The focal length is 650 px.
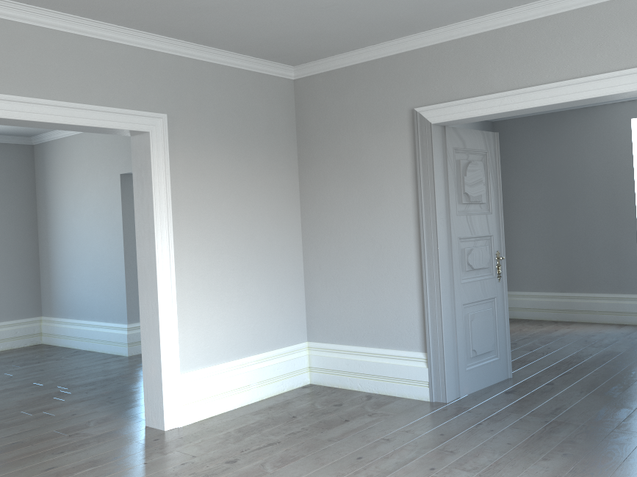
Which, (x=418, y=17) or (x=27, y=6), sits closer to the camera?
(x=27, y=6)

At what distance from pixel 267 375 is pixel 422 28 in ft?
9.58

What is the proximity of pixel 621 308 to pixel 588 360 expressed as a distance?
219 centimetres

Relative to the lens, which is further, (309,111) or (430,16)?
(309,111)

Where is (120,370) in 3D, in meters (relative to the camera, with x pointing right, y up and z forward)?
(-2.02, -1.34, 6.65)

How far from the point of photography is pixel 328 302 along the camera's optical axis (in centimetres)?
554

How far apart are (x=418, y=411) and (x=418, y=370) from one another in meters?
0.37

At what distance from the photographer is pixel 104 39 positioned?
4.23m

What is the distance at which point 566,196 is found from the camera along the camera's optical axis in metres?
8.20

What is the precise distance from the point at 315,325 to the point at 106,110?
2532mm

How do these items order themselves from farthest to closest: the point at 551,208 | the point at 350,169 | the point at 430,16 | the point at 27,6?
the point at 551,208 → the point at 350,169 → the point at 430,16 → the point at 27,6

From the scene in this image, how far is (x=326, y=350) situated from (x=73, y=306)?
409 cm

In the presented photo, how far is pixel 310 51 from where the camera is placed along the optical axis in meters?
5.09

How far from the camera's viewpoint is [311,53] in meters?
5.16

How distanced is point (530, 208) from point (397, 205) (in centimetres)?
406

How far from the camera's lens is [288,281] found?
218 inches

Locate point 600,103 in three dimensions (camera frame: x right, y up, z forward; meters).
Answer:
(3.42, 1.63, 7.87)

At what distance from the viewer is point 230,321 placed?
5.03 meters

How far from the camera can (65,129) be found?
4.20m

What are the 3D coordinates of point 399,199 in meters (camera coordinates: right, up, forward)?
(0.63, 0.30, 5.04)

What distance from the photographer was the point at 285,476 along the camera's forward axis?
3576 millimetres

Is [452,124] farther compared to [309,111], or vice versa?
[309,111]

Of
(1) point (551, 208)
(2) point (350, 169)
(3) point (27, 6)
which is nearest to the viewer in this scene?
(3) point (27, 6)
